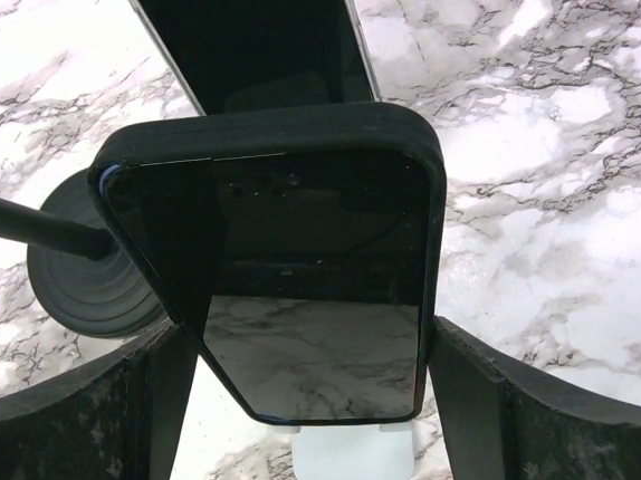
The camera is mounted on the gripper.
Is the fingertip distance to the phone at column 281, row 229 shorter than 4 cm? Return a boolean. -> False
